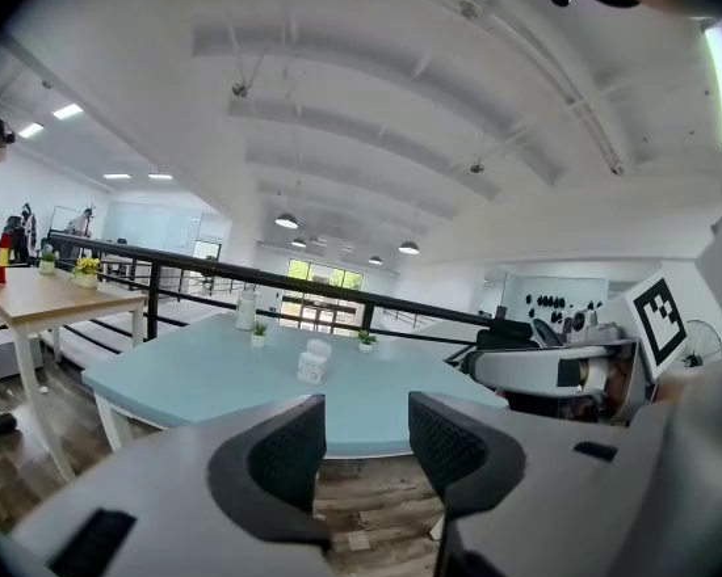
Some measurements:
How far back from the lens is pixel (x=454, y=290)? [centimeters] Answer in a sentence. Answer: Looking through the camera, pixel (x=454, y=290) is about 507.0 centimeters away.
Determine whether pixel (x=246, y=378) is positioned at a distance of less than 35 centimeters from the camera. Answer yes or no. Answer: No.
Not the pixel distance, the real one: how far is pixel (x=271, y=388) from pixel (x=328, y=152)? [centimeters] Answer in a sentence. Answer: The distance of pixel (x=271, y=388) from pixel (x=328, y=152) is about 463.7 centimeters.
